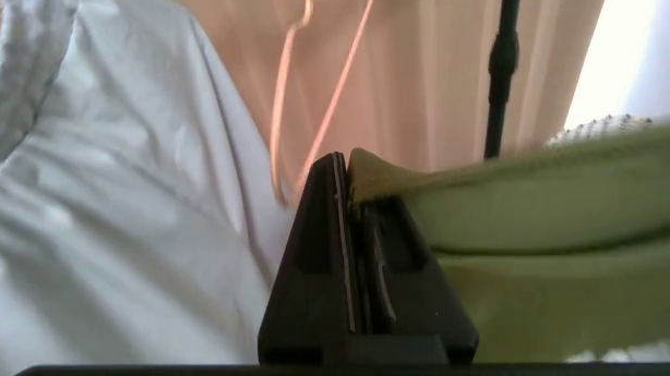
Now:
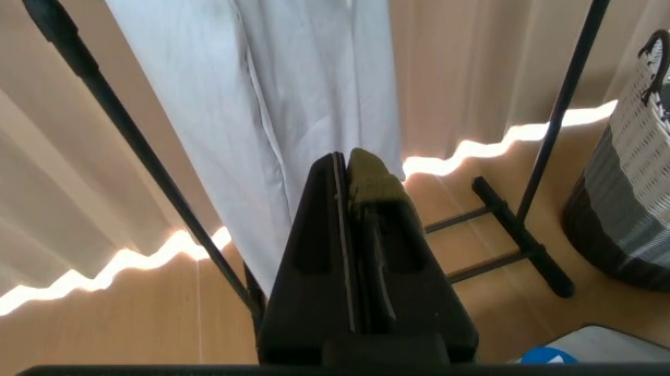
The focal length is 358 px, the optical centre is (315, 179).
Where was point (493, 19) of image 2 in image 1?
[395, 138]
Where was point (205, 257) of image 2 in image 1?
out of view
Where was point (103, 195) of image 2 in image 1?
out of view
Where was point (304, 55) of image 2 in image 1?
[178, 338]
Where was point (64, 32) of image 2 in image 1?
moved
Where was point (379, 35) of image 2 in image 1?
[277, 221]
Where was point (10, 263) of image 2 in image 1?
out of view
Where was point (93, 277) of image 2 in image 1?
out of view
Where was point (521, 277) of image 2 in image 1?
out of view
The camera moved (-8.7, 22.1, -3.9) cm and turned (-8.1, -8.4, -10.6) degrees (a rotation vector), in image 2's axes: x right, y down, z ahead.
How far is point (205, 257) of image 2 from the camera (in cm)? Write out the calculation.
In image 1: out of view, so can't triangulate
Depth ≈ 113.5 cm
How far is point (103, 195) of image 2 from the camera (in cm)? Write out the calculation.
In image 1: out of view, so can't triangulate
Depth ≈ 93.3 cm
